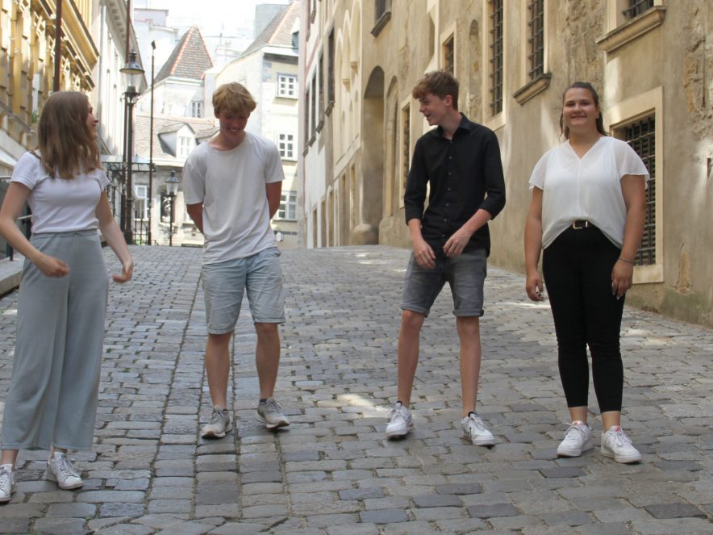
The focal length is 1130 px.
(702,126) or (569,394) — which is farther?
(702,126)

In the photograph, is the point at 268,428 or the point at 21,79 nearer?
the point at 268,428

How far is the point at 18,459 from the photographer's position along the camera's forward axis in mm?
5541

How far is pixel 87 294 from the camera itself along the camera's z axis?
509 centimetres

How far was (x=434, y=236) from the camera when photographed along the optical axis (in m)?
5.92

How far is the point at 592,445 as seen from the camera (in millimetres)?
5675

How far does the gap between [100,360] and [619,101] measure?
28.9 feet

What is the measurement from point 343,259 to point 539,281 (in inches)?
585

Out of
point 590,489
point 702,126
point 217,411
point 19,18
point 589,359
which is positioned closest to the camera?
point 590,489

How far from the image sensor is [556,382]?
7.61 meters

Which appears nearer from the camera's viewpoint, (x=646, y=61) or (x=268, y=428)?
(x=268, y=428)

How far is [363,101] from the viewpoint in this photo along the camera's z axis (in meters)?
31.3

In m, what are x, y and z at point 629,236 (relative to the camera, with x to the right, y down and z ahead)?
(1.30, -0.15, 5.44)

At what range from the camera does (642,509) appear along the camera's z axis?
4.58 meters

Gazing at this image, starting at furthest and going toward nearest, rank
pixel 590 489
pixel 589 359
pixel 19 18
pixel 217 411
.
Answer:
1. pixel 19 18
2. pixel 589 359
3. pixel 217 411
4. pixel 590 489

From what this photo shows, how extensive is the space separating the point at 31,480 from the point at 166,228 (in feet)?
211

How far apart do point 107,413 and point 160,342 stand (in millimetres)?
2747

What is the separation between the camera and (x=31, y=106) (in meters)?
28.5

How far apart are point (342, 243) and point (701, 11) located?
2492 cm

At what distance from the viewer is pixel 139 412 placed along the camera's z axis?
6.68 meters

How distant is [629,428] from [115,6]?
4665 cm

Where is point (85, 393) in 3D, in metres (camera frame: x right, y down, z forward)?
(-1.22, 0.56, 5.07)

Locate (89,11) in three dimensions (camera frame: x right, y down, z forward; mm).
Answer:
(-10036, -9598, 42379)
